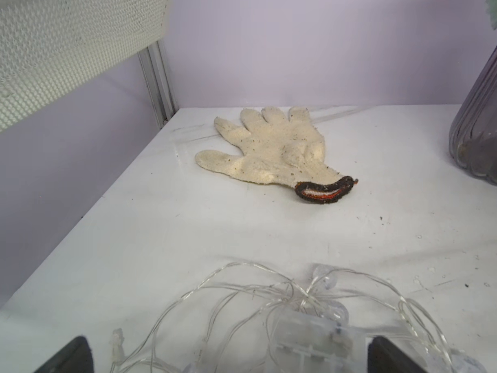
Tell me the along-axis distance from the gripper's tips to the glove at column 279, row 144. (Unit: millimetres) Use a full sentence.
In the pointing direction, the distance still to close between the jaws and the glove at column 279, row 144 is 269 mm.
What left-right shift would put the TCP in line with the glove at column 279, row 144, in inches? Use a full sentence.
Laterally, the glove at column 279, row 144 lies away from the gripper tips by 2.2 in to the right.
